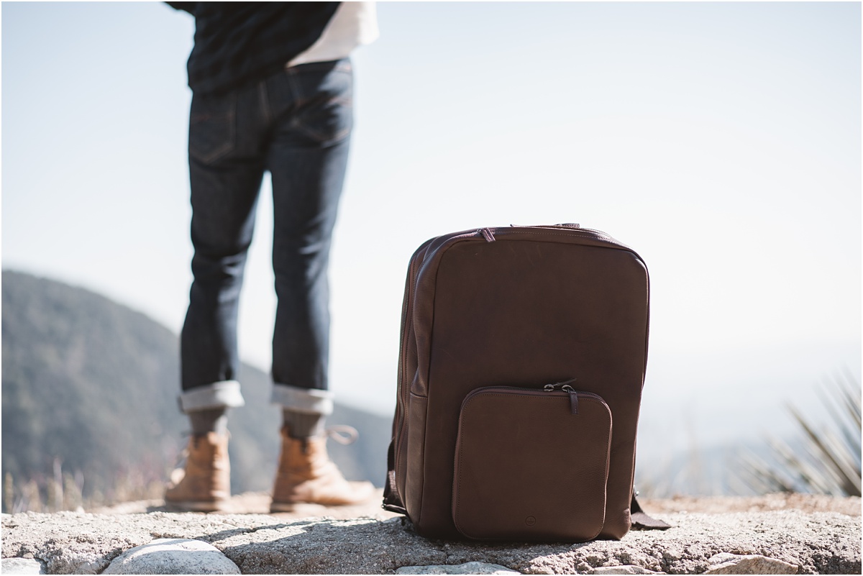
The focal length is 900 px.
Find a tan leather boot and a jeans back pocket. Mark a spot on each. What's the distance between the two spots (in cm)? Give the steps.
Tan leather boot: at (312, 477), depth: about 188.5 cm
Jeans back pocket: at (212, 126), depth: about 193.6 cm
Offset in the image plane: about 77.9 cm
Depth offset = 193.6 - 188.5 = 5.1 cm
Total distance = sqrt(offset in the image plane^2 + depth offset^2) = sqrt(77.9^2 + 5.1^2) = 78.1 cm
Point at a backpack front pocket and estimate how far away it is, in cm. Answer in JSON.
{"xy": [531, 464], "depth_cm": 141.0}
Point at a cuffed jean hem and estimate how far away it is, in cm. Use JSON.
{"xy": [212, 397], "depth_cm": 191.2}
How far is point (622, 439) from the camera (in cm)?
144.7
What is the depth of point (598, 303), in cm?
144.2
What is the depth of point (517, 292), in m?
1.432
